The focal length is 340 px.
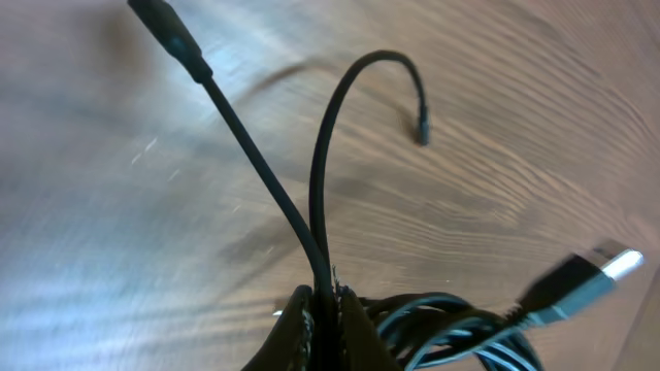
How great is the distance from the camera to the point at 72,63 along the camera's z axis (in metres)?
0.15

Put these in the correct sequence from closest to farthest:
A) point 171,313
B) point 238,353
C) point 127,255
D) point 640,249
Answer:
point 127,255
point 171,313
point 238,353
point 640,249

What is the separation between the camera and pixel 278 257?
230mm

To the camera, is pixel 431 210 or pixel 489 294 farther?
pixel 489 294

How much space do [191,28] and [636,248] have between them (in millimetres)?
737

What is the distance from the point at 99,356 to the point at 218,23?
0.648ft

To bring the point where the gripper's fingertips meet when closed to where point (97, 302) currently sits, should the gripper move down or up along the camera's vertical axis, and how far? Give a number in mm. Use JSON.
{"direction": "down", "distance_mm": 30}

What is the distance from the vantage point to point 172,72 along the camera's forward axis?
0.17 meters

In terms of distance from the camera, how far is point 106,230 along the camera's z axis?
0.575 ft

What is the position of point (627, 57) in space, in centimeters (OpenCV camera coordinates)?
(34.9, -15.2, 39.1)

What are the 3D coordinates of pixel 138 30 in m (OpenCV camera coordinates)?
(-0.093, -0.075, 0.160)

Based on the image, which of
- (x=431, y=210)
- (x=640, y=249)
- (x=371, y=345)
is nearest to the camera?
(x=371, y=345)

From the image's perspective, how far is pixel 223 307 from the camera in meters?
0.22

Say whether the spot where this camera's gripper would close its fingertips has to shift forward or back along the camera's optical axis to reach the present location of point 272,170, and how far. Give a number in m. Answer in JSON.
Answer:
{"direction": "forward", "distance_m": 0.117}

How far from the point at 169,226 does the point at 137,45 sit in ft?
0.31

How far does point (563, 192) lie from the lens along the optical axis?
398 mm

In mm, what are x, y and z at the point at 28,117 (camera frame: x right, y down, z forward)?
(-136, -31, 149)

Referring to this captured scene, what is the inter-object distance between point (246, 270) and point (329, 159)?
9.2 centimetres

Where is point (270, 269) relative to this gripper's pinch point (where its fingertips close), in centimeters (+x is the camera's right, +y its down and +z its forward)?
(-4.0, 2.3, 13.4)

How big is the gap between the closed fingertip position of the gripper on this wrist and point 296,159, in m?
0.13

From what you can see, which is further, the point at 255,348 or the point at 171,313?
the point at 255,348

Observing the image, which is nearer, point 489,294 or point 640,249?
point 489,294

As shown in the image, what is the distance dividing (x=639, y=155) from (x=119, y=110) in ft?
2.06

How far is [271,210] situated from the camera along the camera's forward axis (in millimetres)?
219

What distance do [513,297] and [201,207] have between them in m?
0.38

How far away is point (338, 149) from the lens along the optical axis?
0.23m

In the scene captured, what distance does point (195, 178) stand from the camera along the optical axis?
0.19 meters
